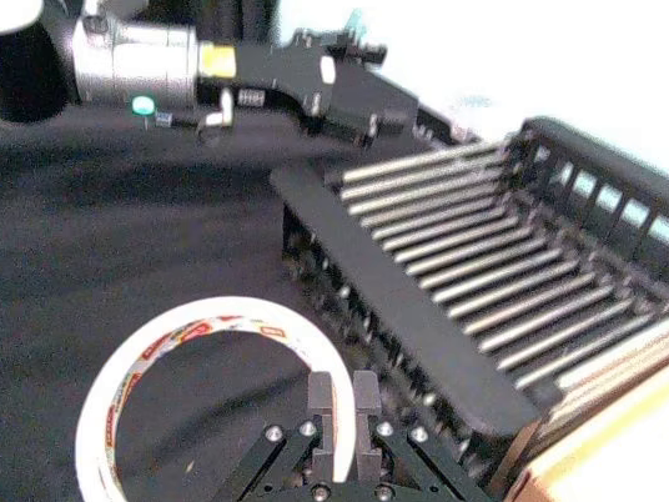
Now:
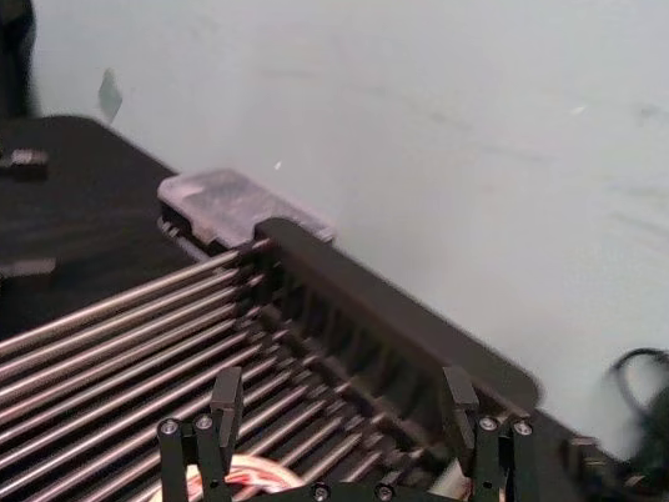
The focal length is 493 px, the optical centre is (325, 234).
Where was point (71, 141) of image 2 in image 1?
hidden
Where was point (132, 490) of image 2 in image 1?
[438, 289]
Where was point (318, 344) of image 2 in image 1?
[571, 221]
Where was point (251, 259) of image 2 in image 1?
[519, 146]
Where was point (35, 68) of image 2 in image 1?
[281, 7]
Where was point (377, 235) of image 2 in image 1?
[624, 144]
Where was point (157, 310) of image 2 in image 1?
[452, 172]
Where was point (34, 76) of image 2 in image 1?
[278, 15]
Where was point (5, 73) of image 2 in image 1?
[260, 11]
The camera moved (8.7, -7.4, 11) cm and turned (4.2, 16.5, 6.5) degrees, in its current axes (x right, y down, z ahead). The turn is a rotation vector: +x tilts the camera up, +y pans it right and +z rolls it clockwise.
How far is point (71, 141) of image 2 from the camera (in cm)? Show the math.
In image 1: hidden, so can't triangulate
Depth by eye ≈ 65.3 cm
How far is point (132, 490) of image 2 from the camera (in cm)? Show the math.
In image 1: (438, 289)
Lens distortion: small
Corrected for the turn = (438, 289) rotated by (-4.2, -16.5, -6.5) degrees = (302, 319)
Parallax in y = 319 − 490 = -171 px
Pixels from centre = 319 − 234 = 85 px
Depth = (focal length × move down − pixels from centre × move ahead) / parallax = (493 × (-7.4) − 85 × 11) / (-171) = (-3648.2 − 935) / (-171) = -4583.2 / (-171) = 26.8 cm
